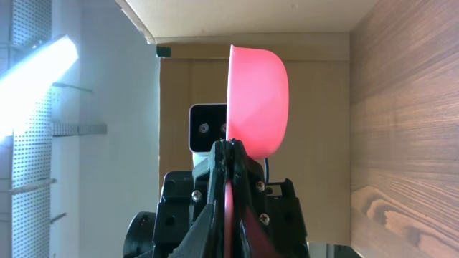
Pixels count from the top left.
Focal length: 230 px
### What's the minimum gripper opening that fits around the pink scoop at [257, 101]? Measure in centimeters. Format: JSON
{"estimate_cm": 3.4}

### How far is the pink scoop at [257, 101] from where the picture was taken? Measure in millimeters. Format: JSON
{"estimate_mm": 125}

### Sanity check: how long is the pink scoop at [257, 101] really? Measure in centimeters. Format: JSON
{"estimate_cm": 6.3}

